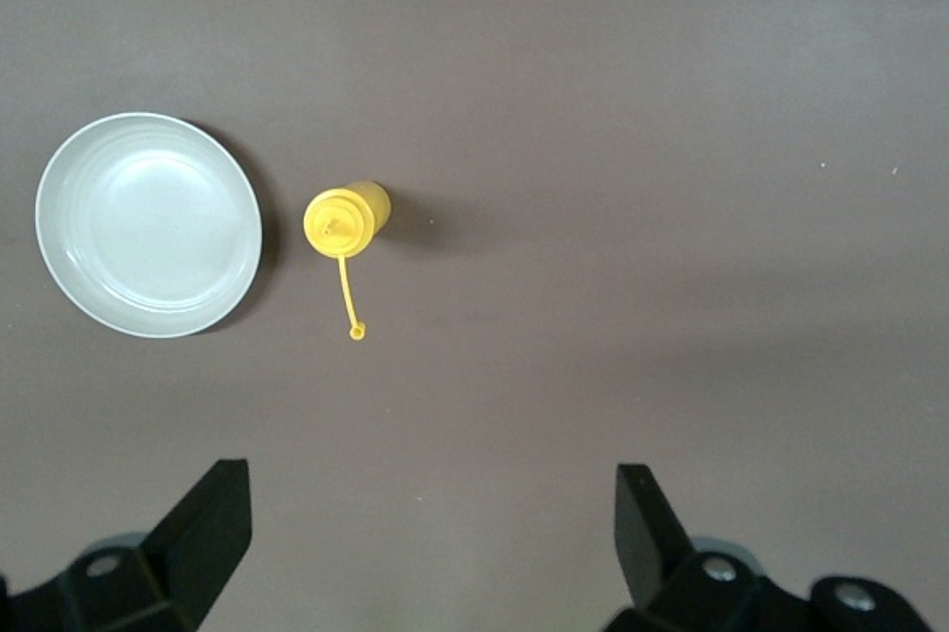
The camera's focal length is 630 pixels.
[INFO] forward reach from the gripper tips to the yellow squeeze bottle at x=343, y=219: 10 inches
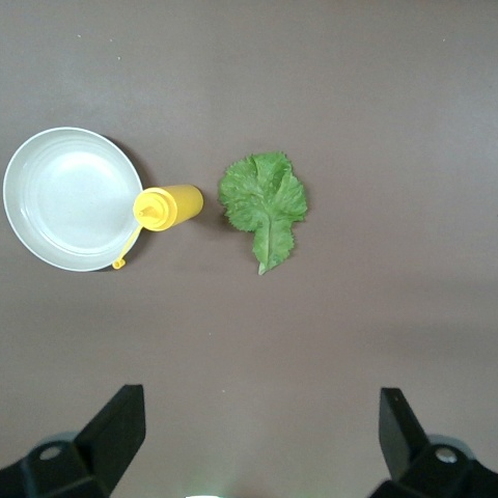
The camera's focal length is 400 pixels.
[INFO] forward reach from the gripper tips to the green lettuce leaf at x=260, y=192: 16 inches
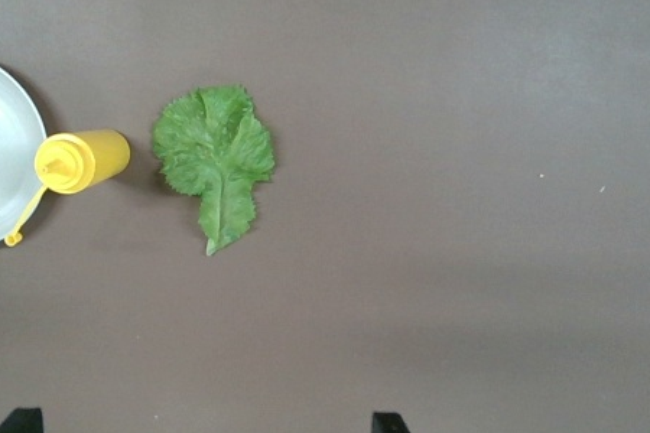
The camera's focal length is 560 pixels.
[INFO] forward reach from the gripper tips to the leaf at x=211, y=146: 16 inches
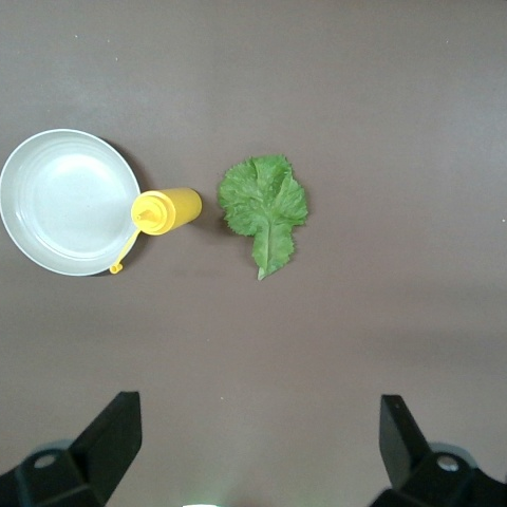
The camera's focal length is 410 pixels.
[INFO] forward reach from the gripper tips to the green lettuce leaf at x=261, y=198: 16 inches
